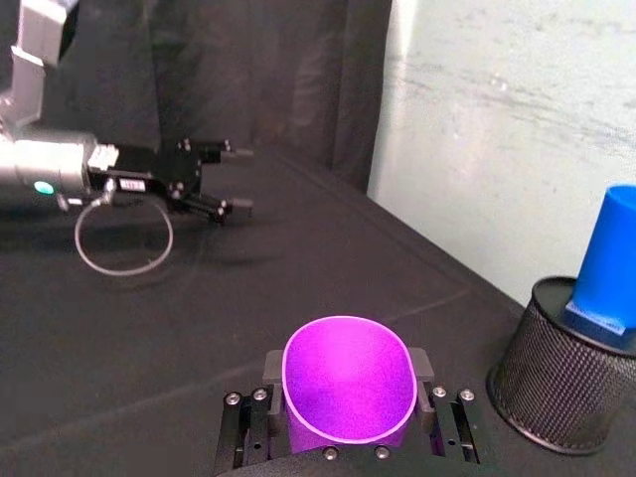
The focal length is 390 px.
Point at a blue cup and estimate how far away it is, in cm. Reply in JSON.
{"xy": [606, 283], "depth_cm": 25.2}
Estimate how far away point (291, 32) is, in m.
0.78
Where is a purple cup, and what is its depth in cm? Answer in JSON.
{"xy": [350, 387], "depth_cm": 17.2}
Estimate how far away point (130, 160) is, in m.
0.36
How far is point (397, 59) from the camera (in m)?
0.95
